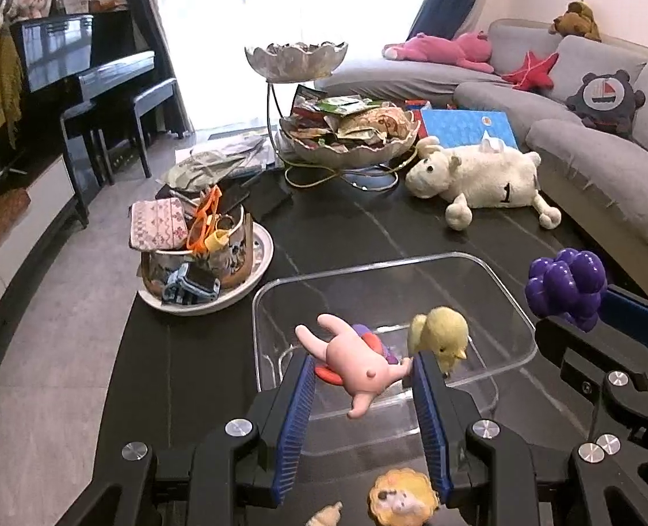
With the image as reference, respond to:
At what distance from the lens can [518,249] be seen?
20.01 inches

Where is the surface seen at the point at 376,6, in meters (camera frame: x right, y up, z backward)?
(0.338, 1.955, -2.161)

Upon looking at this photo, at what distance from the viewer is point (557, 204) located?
3.674ft

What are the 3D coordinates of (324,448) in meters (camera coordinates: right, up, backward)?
(-0.003, -0.168, -0.293)

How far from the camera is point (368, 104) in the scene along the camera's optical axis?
66.8 centimetres

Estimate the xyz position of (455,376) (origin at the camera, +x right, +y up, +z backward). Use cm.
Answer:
(13.6, -12.0, -34.2)

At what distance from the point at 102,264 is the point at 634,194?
1.87 meters

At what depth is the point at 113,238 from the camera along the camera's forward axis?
54.66 inches

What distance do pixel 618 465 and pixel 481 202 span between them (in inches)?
23.94

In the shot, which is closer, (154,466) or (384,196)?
(154,466)

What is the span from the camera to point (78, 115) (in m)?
1.56

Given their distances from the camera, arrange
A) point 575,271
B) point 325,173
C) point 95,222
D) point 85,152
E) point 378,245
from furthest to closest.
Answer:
point 85,152 → point 95,222 → point 325,173 → point 378,245 → point 575,271

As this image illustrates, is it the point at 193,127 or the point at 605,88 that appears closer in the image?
the point at 605,88

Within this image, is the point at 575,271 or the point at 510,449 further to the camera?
the point at 575,271

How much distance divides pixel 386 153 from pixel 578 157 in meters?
0.80

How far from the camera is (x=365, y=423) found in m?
0.31

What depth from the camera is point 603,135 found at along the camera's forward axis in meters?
0.99

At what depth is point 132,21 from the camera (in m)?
1.93

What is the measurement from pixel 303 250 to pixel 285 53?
1.079ft

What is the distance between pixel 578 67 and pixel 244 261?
1.98 m

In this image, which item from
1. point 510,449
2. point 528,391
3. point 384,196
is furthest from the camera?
point 384,196

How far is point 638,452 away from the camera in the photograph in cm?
5.1

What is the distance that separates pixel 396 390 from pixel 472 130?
0.67 meters
